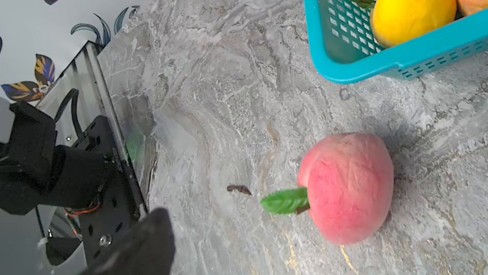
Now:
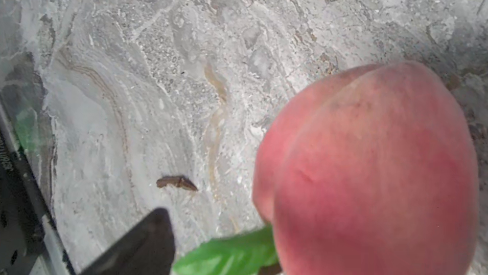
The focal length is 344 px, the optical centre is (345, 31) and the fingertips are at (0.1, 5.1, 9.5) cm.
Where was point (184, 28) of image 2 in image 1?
[258, 99]
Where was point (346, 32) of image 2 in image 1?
[349, 117]
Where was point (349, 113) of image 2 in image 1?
[342, 145]
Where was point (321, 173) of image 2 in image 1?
[330, 163]
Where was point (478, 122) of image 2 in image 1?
[404, 171]
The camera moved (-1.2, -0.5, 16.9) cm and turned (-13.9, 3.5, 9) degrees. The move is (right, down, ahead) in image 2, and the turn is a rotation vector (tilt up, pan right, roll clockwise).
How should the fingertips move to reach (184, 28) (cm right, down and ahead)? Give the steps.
Same point in image 1: (258, 99)
Lens distortion: small
Without the rotation = (258, 99) rotated by (13.9, -3.5, -9) degrees = (243, 30)
Disparity in x = 243 - 184 = 59 px
Pixels from centre = 243 - 345 = -102 px
Depth = (focal length * move right - pixels from centre * move ahead) / disparity = (344 * (-1.2) - (-102) * 16.9) / 59 = (-412.8 - (-1723.8)) / 59 = 1311 / 59 = 22.2 cm
Right of the camera = (x - centre x) * depth / focal length = (184 - 345) * 22.2 / 344 = -10.4 cm
Down from the camera = (y - centre y) * depth / focal length = (28 - 31) * 22.2 / 344 = -0.2 cm
Offset = (right, down, depth) - fingertips = (-10.4, -0.2, 22.2) - (0.1, 5.1, 9.5) = (-10.5, -5.3, 12.7) cm
Would closing now pinch that exact spot? no
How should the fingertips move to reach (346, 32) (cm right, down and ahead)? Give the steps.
Same point in image 1: (349, 117)
Lens distortion: small, but non-square pixels can throw off triangulation
Estimated depth ≈ 17.5 cm
Right of the camera = (x - centre x) * depth / focal length = (346 - 345) * 17.5 / 344 = 0.1 cm
Down from the camera = (y - centre y) * depth / focal length = (32 - 31) * 17.5 / 344 = 0.1 cm
Offset = (right, down, depth) - fingertips = (0.1, 0.1, 17.5) - (0.1, 5.1, 9.5) = (0.0, -5.0, 8.0) cm
Would closing now pinch that exact spot? no
